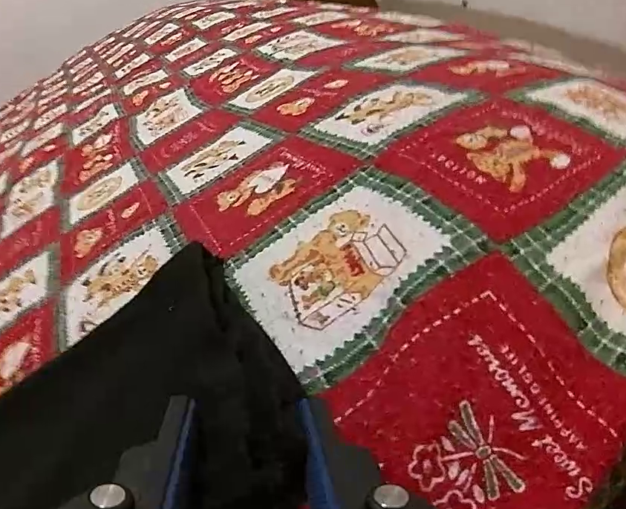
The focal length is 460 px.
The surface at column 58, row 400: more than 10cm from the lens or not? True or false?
true
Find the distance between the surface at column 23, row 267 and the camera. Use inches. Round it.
approx. 13in
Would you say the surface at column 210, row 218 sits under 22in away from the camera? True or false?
true
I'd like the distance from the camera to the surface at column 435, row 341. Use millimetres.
approx. 132mm
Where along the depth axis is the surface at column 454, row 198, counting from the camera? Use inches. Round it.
approx. 7in
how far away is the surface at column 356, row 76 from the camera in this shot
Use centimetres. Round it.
approx. 36cm
